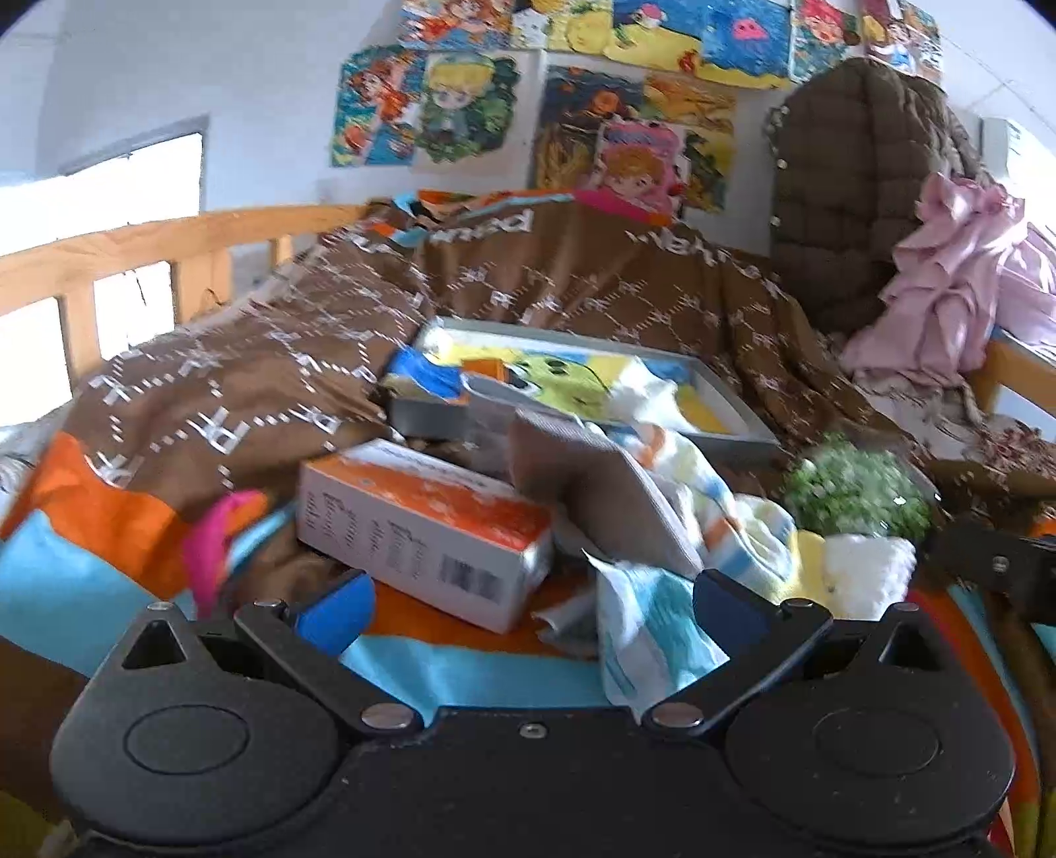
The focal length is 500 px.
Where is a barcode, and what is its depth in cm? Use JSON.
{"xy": [472, 577], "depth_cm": 22.1}
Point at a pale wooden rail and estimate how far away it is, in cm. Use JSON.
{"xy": [132, 257], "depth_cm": 36.6}
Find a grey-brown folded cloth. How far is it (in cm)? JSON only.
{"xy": [594, 494], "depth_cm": 23.8}
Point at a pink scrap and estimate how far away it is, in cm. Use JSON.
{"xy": [212, 541], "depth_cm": 19.4}
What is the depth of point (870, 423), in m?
0.477
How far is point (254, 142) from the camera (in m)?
1.088
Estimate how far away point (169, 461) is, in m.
0.227
